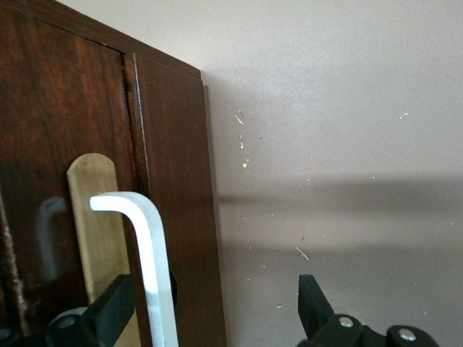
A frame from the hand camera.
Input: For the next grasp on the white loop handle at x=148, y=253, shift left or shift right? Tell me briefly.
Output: Easy: left.
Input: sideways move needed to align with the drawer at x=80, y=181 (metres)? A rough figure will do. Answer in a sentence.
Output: I'd say 0.06 m left.
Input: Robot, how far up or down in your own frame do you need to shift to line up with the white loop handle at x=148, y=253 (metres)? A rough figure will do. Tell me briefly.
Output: A correction of 0.03 m up.
